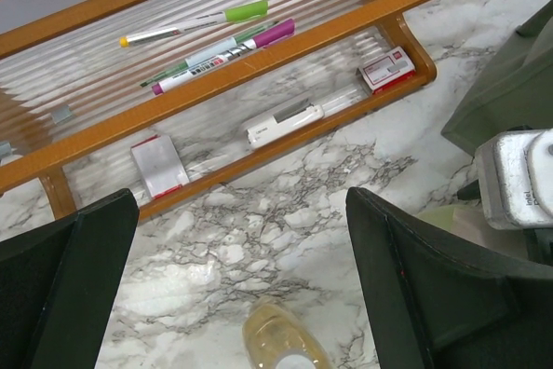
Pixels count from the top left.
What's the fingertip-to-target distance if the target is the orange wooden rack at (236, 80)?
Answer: The fingertips are 0.190 metres from the orange wooden rack at (236, 80).
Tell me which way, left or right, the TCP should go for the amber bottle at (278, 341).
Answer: The amber bottle at (278, 341)? right.
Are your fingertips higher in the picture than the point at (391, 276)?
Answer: Yes.
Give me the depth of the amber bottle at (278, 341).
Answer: Roughly 0.261 metres.
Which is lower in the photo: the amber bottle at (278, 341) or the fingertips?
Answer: In the photo, the amber bottle at (278, 341) appears lower than the fingertips.
